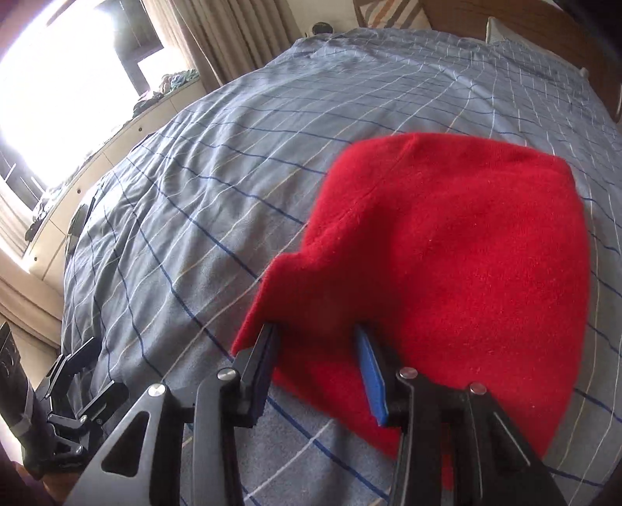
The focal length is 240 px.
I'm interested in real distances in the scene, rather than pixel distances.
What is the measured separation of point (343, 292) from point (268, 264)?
0.07 metres

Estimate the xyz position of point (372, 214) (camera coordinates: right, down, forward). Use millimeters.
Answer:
(31, -28, 122)

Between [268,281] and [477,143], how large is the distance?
0.601 ft

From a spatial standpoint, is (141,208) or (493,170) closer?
(493,170)

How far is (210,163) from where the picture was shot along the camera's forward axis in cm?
26.0

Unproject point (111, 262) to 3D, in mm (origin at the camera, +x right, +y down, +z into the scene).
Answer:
(-249, -6, 216)

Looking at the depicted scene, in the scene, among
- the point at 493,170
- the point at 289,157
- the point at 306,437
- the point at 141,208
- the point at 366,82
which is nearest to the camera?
the point at 306,437

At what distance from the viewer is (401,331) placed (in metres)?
0.11

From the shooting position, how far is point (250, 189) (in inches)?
8.10

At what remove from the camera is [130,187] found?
12.53 inches

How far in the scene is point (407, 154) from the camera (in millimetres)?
144

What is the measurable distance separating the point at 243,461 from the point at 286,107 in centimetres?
40.0

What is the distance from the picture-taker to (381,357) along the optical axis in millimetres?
84

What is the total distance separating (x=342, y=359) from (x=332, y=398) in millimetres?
20

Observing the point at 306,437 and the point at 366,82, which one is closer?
the point at 306,437

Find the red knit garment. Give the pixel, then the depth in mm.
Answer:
(447,253), 109 mm

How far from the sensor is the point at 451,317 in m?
0.10

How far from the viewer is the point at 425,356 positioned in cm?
9.8
